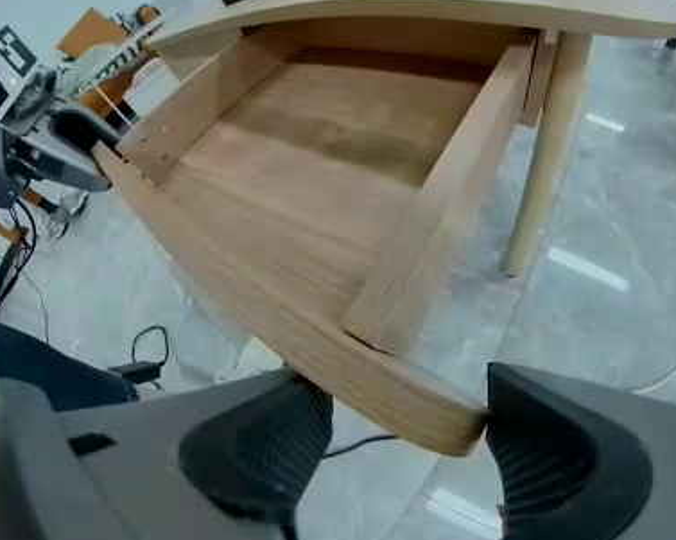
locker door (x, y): Not visible.
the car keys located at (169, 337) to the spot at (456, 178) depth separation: Not found.
pixel of the table leg: (549, 155)
